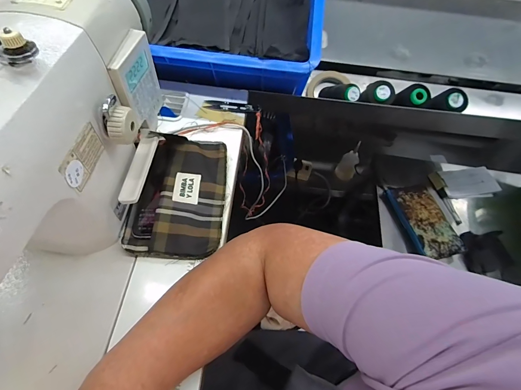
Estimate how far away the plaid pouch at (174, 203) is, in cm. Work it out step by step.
Opposite edges: (174, 134), (174, 258)
True span ~ 17.9 cm
Span in the image = 258 - 134 = 124 px
Focal length ~ 290 px
Depth = focal length * true span / span in the image = 290 * 17.9 / 124 = 41.9 cm
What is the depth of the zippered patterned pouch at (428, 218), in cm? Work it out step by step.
Opposite edges: (402, 187), (444, 258)
True span ~ 20.2 cm
Span in the image = sqrt((444 - 402)**2 + (258 - 187)**2) = 82 px
Depth = focal length * true span / span in the image = 290 * 20.2 / 82 = 71.4 cm
